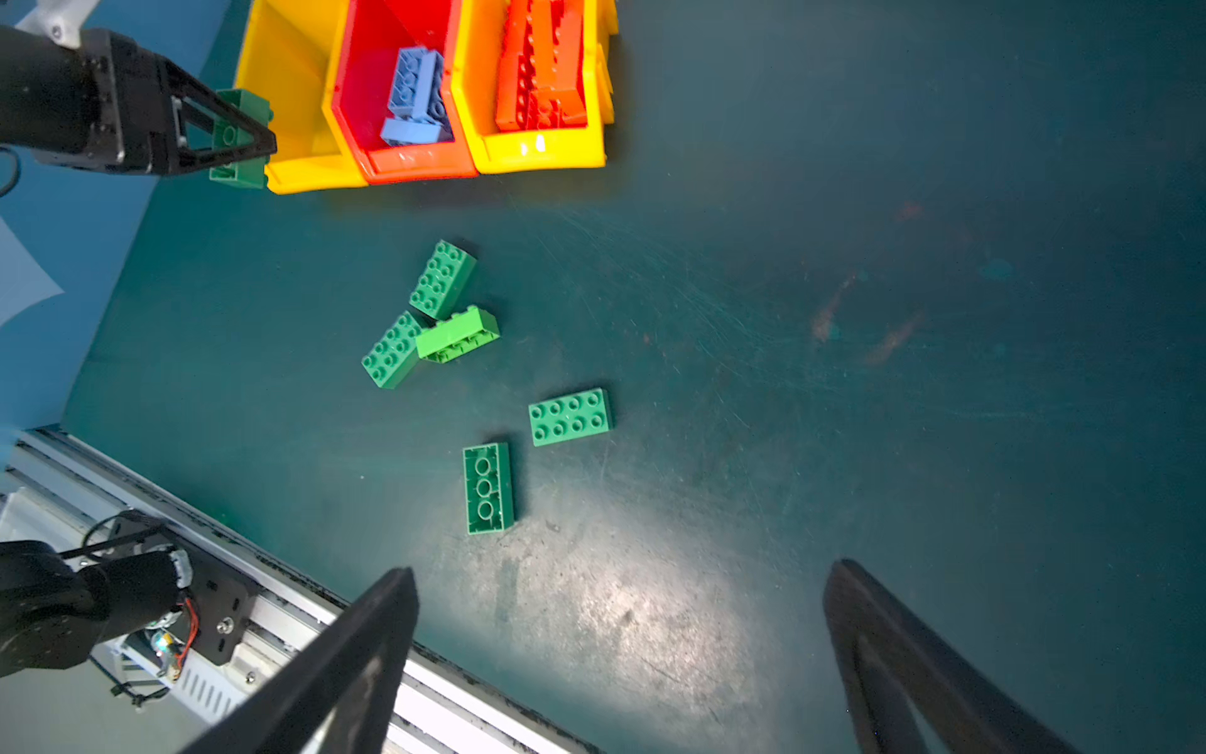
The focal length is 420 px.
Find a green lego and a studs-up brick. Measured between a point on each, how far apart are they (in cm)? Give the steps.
Green lego: at (471, 328), depth ≈ 35.9 cm
Studs-up brick: at (571, 417), depth ≈ 33.8 cm
Offset in the image plane ≈ 11.0 cm
Depth offset = 35.9 - 33.8 = 2.1 cm
Total distance = √(offset in the image plane² + depth offset²) = √(11.0² + 2.1²) = 11.2 cm
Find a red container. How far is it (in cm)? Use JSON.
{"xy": [387, 24], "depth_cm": 40.7}
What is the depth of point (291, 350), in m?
0.439
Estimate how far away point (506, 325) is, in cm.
38.4
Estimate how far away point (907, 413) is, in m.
0.300
